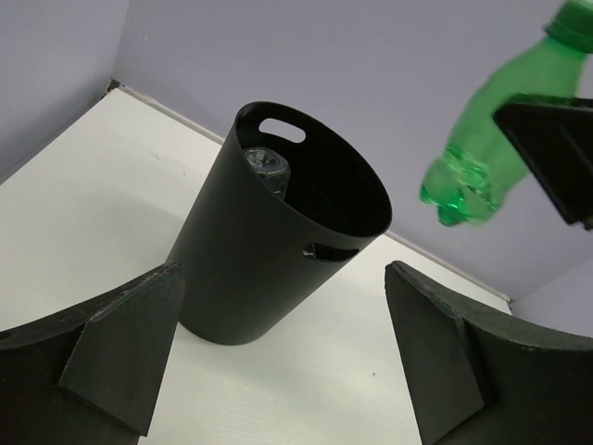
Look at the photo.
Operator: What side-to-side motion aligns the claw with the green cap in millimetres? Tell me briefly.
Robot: Approximately 154mm right.
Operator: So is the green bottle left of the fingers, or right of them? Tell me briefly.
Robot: Right, no doubt.
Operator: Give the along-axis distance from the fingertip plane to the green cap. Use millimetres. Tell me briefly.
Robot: 125mm or so.
